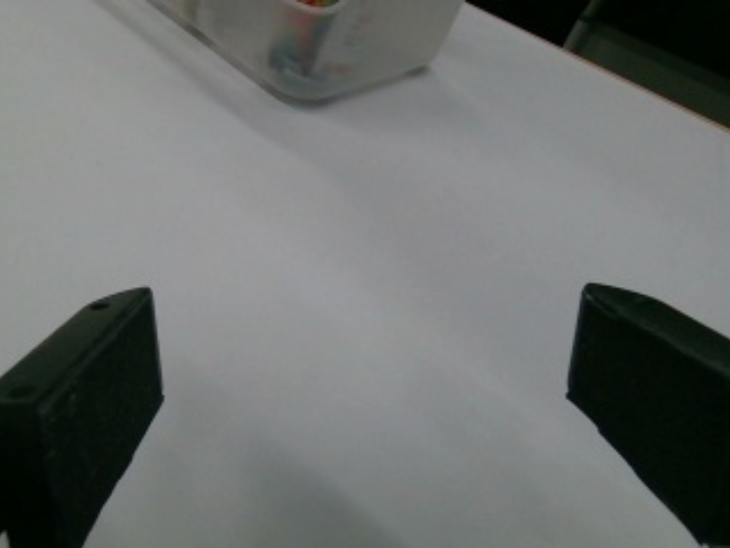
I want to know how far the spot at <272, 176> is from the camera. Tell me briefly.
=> 0.214 m or so.
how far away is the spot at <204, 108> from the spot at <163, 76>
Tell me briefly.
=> Straight line: 0.033 m.
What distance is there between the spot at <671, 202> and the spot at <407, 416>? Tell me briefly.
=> Straight line: 0.224 m.
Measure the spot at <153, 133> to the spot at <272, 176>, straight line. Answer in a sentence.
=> They're about 0.057 m apart.
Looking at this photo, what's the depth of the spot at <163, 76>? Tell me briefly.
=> Looks like 0.244 m.
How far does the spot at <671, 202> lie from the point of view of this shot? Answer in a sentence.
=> It's 0.291 m away.
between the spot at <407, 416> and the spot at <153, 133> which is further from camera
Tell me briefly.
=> Looks like the spot at <153, 133>.
